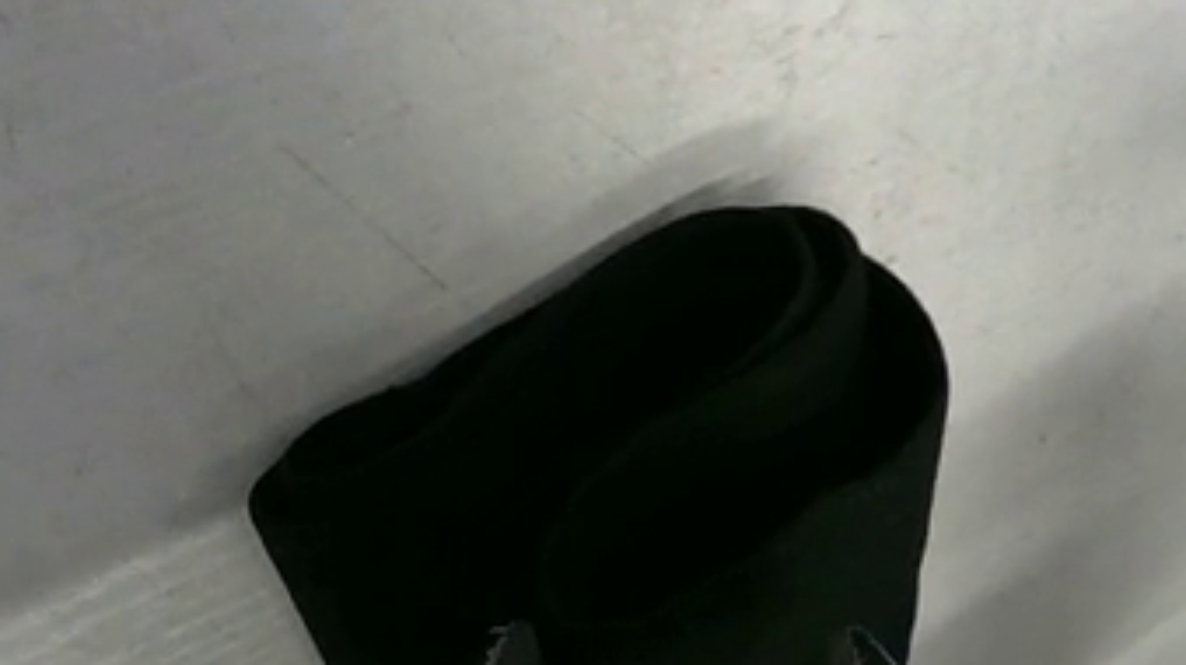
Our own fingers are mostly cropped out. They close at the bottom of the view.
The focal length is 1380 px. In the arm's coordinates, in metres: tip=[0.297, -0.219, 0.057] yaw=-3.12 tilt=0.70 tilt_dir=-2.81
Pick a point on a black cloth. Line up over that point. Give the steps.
Black cloth: pixel (673, 470)
Spot straight below the gripper: (593, 567)
Gap right in the picture ≈ 0.012 m
Gap up in the picture ≈ 0.008 m
Picture right, in the arm's axes = (cos(yaw), sin(yaw)) = (cos(-3.12), sin(-3.12)) = (-1.000, -0.022)
Picture up, in the arm's axes = (-sin(yaw), cos(yaw)) = (0.022, -1.000)
Move = gap right × picture right + gap up × picture up = 0.012 × (-1.000, -0.022) + 0.008 × (0.022, -1.000) = (-0.012, -0.008) m
Goal = tip + move = (0.297, -0.219) + (-0.012, -0.008) = (0.285, -0.227) m
Length of the move = √((-0.012)² + (-0.008)²) = 0.014 m
Already lined up (within 0.02 m)? 0.014 < 0.02, so yes
